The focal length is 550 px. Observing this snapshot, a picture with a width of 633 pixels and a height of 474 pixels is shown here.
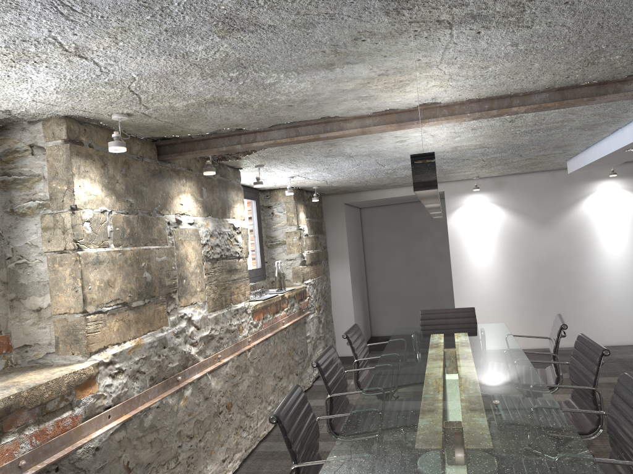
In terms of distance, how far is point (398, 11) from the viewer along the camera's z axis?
160cm

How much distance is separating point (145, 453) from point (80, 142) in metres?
1.53

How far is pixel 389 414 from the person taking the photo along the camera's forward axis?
2.45m

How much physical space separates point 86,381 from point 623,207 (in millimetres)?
6247

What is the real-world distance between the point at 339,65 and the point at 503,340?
260 cm

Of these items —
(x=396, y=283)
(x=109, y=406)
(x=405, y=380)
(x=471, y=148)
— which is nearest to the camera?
(x=109, y=406)

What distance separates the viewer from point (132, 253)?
108 inches

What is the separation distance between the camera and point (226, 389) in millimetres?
3741

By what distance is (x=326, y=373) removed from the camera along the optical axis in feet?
10.4

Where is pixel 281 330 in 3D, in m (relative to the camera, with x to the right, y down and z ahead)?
(-0.32, 0.85, 4.98)

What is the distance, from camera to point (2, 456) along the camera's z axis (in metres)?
1.85

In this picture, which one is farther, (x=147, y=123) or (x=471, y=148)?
(x=471, y=148)

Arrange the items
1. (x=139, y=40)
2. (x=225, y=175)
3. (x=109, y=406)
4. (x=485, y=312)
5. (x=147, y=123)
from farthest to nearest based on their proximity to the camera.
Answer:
(x=485, y=312)
(x=225, y=175)
(x=147, y=123)
(x=109, y=406)
(x=139, y=40)

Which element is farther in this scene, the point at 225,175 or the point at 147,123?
the point at 225,175

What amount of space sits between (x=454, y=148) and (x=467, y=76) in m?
1.98

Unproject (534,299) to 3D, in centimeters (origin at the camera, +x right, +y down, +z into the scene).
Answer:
(266, 76, 668)

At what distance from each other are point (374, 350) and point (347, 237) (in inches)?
63.2

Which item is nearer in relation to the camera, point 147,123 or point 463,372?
point 147,123

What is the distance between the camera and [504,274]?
6.76 m

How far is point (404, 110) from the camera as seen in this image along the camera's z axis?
111 inches

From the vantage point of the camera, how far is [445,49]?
1.97 m

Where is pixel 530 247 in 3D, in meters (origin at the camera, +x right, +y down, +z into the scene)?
(2.61, 0.13, 6.69)

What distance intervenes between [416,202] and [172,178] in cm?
562
